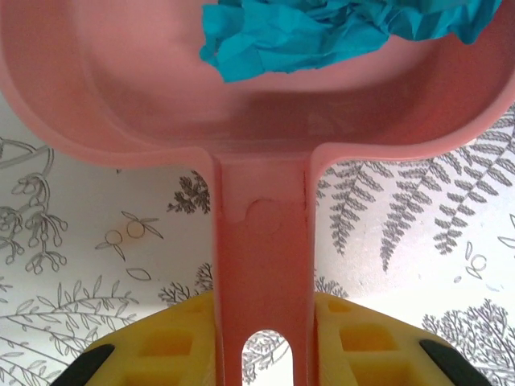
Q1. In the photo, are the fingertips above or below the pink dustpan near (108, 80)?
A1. below

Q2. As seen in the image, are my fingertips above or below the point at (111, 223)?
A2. below

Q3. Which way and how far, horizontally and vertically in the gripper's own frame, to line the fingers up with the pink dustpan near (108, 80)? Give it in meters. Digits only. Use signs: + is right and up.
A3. -0.058, 0.059

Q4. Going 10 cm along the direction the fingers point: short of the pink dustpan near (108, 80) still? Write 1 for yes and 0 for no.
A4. 0

